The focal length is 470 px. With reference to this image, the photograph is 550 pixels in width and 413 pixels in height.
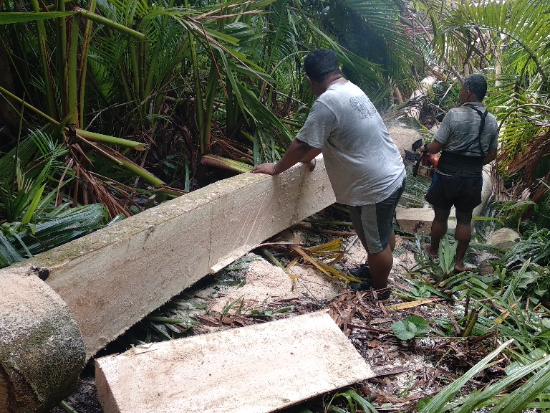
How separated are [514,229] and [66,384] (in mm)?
4620

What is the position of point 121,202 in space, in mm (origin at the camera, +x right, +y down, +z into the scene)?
(-955, -25, 2964)

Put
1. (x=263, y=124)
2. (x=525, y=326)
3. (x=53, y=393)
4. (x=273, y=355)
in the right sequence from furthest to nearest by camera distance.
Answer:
(x=263, y=124)
(x=525, y=326)
(x=273, y=355)
(x=53, y=393)

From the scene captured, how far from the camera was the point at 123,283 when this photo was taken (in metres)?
2.30

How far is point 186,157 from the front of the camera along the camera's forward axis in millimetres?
3810

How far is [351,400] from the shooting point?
2.20m

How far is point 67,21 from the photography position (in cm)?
291

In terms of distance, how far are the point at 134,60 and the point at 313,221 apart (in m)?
1.98

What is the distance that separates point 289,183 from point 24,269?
212 centimetres

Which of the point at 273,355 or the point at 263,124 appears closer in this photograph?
the point at 273,355

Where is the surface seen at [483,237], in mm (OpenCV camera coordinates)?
(2225, 332, 5017)

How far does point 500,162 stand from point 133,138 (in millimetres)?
4230

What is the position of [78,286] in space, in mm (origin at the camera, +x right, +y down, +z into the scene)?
(-845, 343, 2052)

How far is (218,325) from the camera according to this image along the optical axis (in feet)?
8.53

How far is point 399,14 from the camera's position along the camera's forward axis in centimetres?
469

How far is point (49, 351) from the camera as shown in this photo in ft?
5.20

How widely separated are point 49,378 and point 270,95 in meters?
3.05

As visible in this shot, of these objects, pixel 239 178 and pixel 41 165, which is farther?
pixel 239 178

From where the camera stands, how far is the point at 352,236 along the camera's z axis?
166 inches

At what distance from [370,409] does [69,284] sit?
4.71ft

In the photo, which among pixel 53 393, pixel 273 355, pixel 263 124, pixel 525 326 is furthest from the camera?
pixel 263 124

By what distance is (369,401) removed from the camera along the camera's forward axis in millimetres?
2257

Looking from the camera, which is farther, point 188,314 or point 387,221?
point 387,221
